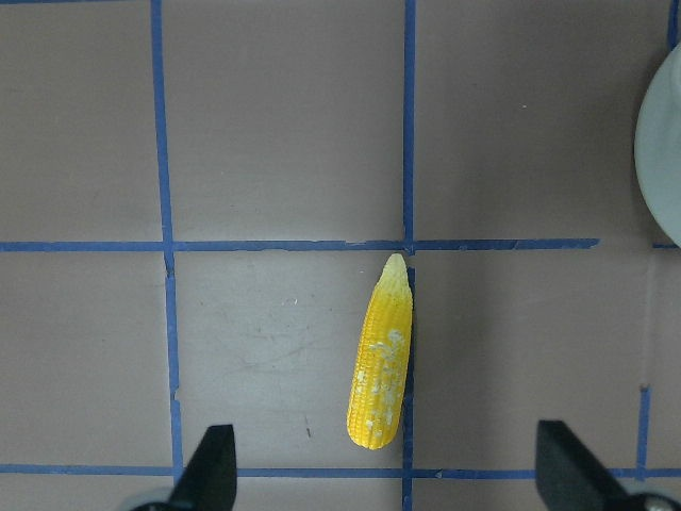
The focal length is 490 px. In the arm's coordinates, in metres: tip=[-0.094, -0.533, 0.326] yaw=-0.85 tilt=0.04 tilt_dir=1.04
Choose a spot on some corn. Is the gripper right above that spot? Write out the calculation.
Corn: pixel (383, 362)
Spot straight below the gripper: (363, 290)
Offset right in the picture ~ 0.017 m
Offset up in the picture ~ -0.061 m
Picture right, in the arm's axes = (cos(yaw), sin(yaw)) = (cos(-0.85), sin(-0.85)) = (0.660, -0.751)
Picture up, in the arm's axes = (-sin(yaw), cos(yaw)) = (0.751, 0.660)
Move = offset right * picture right + offset up * picture up = 0.017 * (0.660, -0.751) + (-0.061) * (0.751, 0.660) = (-0.035, -0.053) m
Target = tip + move = (-0.094, -0.533) + (-0.035, -0.053) = (-0.129, -0.586) m
Distance to move = sqrt((-0.035)**2 + (-0.053)**2) = 0.064 m
Lined up (within 0.02 m)? 0.064 >= 0.02, so no
